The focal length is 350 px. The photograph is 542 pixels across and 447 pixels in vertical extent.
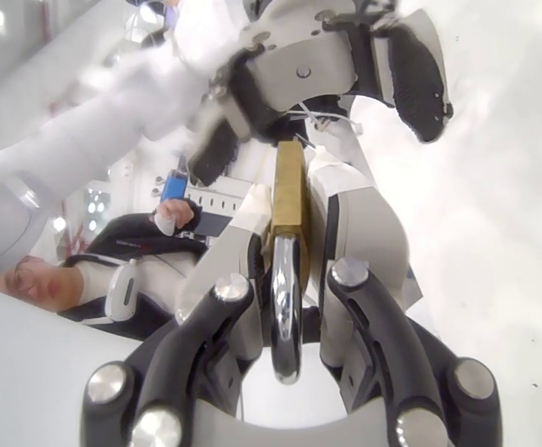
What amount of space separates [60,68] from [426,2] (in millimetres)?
5113

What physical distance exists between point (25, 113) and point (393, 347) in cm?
492.6

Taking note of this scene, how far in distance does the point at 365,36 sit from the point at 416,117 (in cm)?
5.1

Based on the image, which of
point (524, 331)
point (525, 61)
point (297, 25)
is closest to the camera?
point (297, 25)

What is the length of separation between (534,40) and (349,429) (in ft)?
0.987

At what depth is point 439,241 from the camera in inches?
12.17

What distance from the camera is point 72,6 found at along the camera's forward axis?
4.465 meters

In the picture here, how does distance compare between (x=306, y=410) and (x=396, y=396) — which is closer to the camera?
(x=396, y=396)

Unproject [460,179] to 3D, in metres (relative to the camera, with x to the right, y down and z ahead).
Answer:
(0.166, -0.038, 0.293)

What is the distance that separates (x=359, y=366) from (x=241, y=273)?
36 millimetres

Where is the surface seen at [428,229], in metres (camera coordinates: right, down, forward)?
(0.151, 0.006, 0.326)

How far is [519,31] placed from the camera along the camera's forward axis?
0.805 feet

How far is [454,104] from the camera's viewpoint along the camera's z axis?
1.034 ft

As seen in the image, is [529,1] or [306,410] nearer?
[529,1]

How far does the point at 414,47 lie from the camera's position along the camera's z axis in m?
0.144

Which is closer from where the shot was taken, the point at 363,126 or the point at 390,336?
the point at 390,336

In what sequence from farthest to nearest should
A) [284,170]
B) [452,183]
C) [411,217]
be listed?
[411,217] → [452,183] → [284,170]

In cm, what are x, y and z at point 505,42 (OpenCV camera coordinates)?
(19.2, -14.8, 25.8)

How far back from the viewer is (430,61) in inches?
5.52

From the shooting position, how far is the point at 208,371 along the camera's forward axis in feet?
0.248

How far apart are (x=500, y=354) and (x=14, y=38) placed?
5217 mm

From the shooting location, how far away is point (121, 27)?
4834 millimetres

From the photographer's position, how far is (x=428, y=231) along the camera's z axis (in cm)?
32.6
